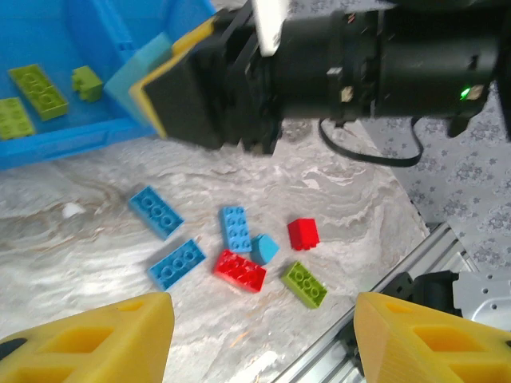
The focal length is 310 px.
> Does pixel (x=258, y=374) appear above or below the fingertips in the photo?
Below.
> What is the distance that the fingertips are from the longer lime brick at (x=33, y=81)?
41.6 cm.
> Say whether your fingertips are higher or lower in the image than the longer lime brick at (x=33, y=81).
Lower.
